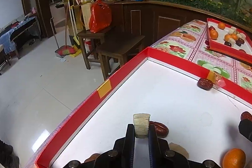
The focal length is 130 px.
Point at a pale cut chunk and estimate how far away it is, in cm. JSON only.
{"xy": [141, 124], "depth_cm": 11.7}
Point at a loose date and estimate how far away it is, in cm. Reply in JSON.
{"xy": [159, 128], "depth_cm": 14.5}
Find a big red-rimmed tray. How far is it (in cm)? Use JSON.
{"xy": [121, 76], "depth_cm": 19.9}
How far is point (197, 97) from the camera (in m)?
0.198
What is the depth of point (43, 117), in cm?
103.2
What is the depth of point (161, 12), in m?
1.097
